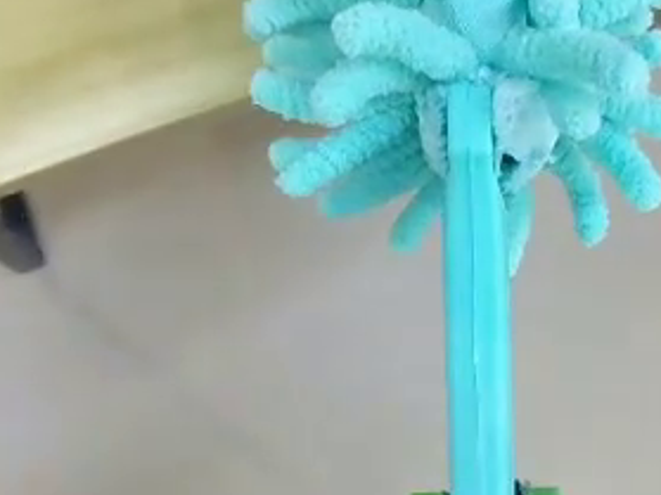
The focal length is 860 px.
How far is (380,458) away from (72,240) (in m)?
0.16

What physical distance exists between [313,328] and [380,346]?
1.20 inches

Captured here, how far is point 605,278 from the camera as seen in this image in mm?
400

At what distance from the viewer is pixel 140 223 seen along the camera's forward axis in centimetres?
35.1

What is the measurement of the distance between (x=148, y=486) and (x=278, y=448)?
57 mm

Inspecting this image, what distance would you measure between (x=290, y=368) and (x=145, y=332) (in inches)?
2.47

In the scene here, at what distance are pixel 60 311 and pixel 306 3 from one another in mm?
232

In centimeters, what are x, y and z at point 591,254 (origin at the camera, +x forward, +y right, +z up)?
(39.9, 12.4, -0.2)

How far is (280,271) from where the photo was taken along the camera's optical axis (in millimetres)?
364

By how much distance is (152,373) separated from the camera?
1.139 ft

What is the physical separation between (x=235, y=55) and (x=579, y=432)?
0.27 metres

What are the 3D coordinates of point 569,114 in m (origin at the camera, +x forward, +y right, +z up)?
(0.137, 0.039, 0.022)

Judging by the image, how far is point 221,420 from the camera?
0.35 metres

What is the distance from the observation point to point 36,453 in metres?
0.33

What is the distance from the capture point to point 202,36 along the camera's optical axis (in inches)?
7.91

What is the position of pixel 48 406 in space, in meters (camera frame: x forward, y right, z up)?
(0.335, -0.116, -0.063)

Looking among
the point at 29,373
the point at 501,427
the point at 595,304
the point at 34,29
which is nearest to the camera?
the point at 501,427

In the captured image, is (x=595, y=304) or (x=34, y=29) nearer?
(x=34, y=29)

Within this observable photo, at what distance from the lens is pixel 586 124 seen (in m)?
0.14

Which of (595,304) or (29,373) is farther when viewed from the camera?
(595,304)

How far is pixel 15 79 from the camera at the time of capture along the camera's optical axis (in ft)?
0.62

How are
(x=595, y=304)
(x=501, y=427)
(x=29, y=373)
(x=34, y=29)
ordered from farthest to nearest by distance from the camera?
(x=595, y=304) → (x=29, y=373) → (x=34, y=29) → (x=501, y=427)
